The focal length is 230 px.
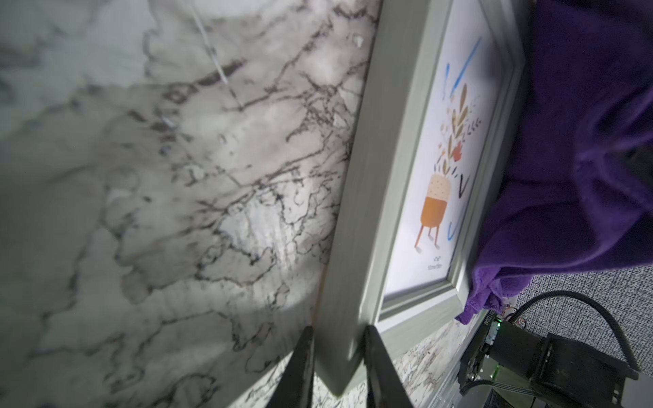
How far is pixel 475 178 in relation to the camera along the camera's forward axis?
0.503 feet

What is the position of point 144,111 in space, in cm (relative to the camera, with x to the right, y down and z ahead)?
(-4.0, -1.9, 4.9)

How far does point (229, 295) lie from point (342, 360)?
4.5 centimetres

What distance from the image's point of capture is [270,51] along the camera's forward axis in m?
0.063

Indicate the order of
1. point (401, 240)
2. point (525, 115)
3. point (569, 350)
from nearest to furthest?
point (401, 240)
point (525, 115)
point (569, 350)

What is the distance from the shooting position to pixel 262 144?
0.220 feet

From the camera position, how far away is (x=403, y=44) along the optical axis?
0.073 metres

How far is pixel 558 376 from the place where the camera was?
0.310m

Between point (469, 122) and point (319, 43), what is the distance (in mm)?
93

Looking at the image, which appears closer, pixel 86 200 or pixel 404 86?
pixel 86 200

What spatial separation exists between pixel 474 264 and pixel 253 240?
7.14 inches

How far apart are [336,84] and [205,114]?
44 millimetres

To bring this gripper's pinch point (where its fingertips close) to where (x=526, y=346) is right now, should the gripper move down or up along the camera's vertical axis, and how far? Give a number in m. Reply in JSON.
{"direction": "down", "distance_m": 0.152}

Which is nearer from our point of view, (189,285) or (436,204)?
(189,285)

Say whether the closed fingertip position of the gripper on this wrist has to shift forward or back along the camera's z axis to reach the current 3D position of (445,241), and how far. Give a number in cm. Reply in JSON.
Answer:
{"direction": "forward", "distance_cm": 5.3}

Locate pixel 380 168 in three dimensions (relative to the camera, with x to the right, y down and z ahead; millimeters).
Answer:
(17, -11, 76)

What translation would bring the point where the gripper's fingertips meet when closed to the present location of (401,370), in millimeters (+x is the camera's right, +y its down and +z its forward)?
(55, 71, 84)

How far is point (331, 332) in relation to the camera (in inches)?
3.38

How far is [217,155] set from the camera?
0.197ft

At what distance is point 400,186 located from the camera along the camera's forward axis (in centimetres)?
7.9

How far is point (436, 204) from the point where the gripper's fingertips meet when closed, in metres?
0.081

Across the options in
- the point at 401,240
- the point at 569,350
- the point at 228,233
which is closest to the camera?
the point at 228,233

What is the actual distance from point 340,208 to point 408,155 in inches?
1.19

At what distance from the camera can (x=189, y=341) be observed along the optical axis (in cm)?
6.7

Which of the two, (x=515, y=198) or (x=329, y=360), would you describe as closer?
(x=329, y=360)

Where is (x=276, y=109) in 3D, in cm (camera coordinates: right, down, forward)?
(-1.6, -2.6, 6.8)

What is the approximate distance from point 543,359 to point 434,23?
18.08 inches
